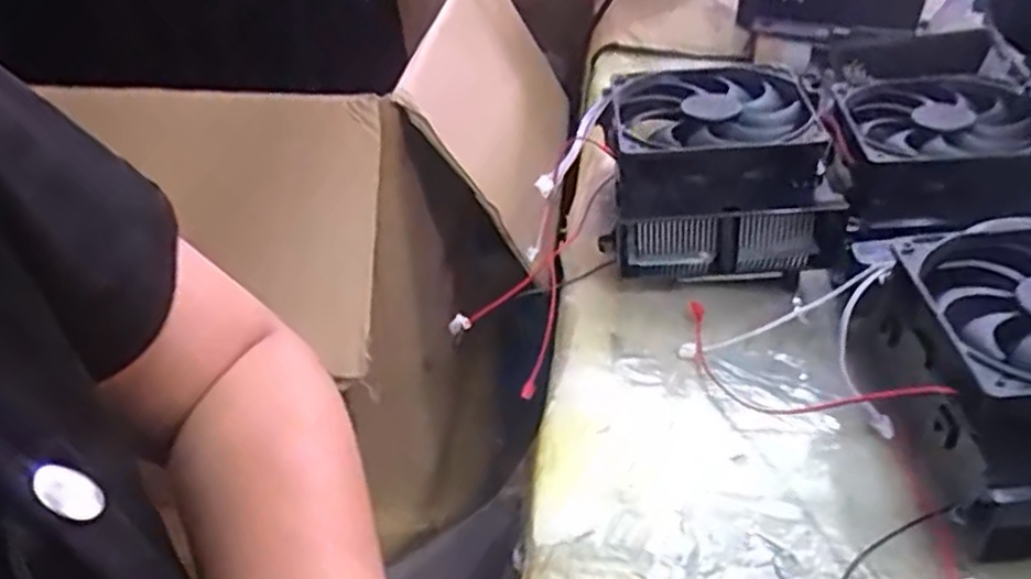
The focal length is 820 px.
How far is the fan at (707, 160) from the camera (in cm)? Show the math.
Edge pixels: (612, 194), (841, 196)
Real size ~ 14.8 cm
Apparent size = sqrt((841 - 612)**2 + (196 - 194)**2) = 229 px
Depth = focal length * real size / apparent size = 820 * 14.8 / 229 = 53.0 cm
